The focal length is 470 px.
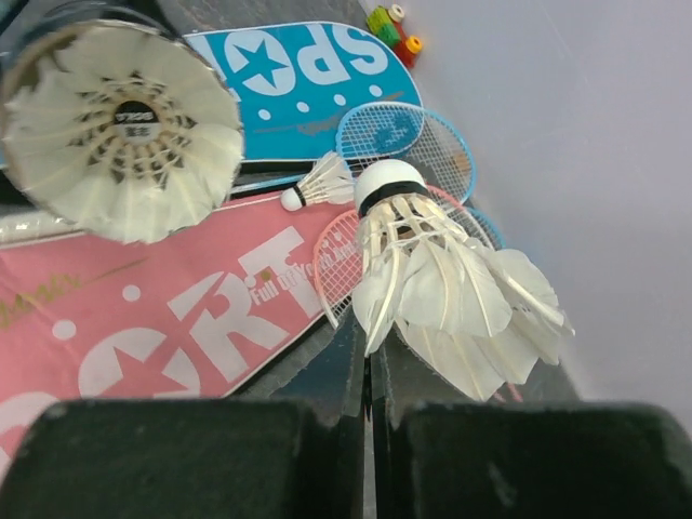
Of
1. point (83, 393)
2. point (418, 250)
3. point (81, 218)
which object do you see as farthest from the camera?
point (83, 393)

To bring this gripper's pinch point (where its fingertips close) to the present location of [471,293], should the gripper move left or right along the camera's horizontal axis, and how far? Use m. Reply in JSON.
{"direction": "right", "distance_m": 0.026}

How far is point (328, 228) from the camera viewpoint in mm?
575

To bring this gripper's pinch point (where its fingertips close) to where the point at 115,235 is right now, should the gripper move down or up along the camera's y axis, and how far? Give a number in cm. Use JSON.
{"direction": "up", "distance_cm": 2.5}

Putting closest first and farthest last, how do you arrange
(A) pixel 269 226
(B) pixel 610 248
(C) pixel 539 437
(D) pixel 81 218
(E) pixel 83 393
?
(C) pixel 539 437, (D) pixel 81 218, (E) pixel 83 393, (A) pixel 269 226, (B) pixel 610 248

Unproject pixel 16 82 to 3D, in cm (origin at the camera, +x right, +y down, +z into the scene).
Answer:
(-8.9, -4.8, 13.2)

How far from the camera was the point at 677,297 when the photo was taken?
589 millimetres

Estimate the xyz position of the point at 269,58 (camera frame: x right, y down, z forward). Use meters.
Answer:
(-0.103, -0.274, 0.644)

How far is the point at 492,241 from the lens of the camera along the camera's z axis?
2.405ft

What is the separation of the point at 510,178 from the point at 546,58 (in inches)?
7.12

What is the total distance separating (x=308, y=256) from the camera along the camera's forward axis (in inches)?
21.91

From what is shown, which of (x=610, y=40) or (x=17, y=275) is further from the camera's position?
(x=610, y=40)

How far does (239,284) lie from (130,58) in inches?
14.95

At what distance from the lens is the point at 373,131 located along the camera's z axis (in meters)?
0.67

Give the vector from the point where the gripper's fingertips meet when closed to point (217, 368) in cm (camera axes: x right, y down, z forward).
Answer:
(-13.3, 9.0, 32.0)

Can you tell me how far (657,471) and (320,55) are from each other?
0.73 metres

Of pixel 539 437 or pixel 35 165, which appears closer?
pixel 539 437

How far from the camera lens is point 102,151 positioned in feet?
0.51

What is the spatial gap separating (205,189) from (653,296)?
2.140 feet

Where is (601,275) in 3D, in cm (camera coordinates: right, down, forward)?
(37.4, 2.3, 65.9)

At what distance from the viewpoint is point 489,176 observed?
759 millimetres

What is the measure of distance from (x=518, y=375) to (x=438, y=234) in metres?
0.05

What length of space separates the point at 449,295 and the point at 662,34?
0.59 meters

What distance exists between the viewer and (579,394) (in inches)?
28.36

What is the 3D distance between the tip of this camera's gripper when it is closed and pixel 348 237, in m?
0.45

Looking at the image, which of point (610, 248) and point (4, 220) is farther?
point (610, 248)

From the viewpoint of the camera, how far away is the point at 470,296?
0.12 m
